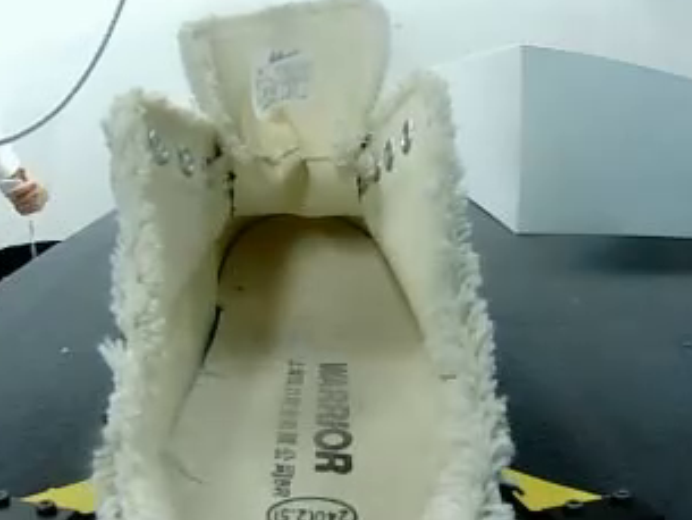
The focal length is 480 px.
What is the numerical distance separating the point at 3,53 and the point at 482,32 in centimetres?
170.9

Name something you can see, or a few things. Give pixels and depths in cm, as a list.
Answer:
- insole [311,423]: 11.3 cm

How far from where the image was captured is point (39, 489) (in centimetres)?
10.8

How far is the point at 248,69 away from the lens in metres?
0.170

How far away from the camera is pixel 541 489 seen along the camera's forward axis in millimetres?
85

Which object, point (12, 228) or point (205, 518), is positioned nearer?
point (205, 518)

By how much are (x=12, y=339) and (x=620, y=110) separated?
429mm

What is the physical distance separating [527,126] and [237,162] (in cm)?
22.7

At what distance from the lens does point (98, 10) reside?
1316 millimetres

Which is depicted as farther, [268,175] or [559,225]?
[559,225]

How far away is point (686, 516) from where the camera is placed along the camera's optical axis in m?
0.092

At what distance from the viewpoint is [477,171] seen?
0.427m

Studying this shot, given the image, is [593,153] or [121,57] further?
[121,57]

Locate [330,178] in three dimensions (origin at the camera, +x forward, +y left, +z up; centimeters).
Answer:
(19.4, 0.6, 3.3)

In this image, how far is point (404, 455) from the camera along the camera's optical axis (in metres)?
0.104

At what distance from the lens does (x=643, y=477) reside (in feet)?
0.361

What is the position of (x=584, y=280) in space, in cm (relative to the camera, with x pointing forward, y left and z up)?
(25.8, -14.1, -0.9)

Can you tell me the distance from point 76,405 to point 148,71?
1.575 meters
